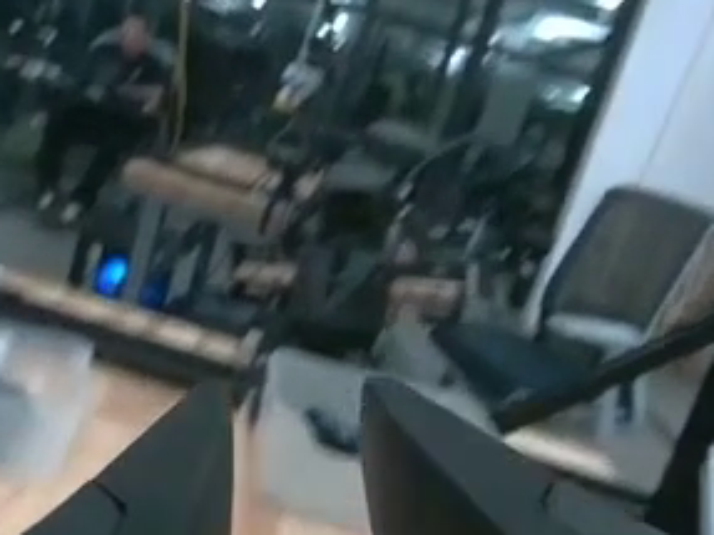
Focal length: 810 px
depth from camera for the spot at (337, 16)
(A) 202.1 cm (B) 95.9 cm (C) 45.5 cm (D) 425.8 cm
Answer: (D) 425.8 cm
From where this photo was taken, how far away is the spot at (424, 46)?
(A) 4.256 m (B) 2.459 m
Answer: (A) 4.256 m
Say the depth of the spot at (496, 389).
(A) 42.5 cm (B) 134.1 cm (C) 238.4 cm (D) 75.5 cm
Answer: (C) 238.4 cm
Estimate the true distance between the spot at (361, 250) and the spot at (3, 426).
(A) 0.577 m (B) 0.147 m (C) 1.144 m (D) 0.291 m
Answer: (D) 0.291 m
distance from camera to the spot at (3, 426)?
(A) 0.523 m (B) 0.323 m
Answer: (A) 0.523 m
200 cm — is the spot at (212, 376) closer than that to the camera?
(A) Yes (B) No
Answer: (A) Yes
